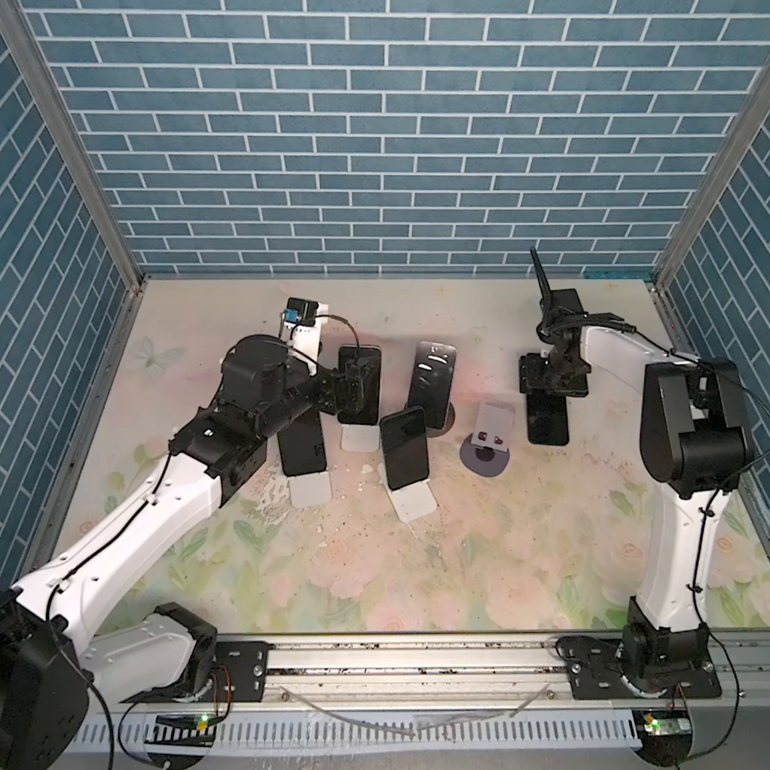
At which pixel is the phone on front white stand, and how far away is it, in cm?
(407, 461), 90.1 cm
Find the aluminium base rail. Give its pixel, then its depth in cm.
(493, 702), 73.6 cm
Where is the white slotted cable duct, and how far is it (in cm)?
(538, 724), 72.0 cm
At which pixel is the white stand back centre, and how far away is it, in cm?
(362, 438), 98.0 cm
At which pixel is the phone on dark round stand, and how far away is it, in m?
(433, 379), 0.953 m
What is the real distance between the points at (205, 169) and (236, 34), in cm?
27.2
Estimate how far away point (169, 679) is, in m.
0.62
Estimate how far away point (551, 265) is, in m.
1.27
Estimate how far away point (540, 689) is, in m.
0.74
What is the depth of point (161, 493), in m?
0.51
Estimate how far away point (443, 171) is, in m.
1.07
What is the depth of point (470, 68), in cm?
92.1
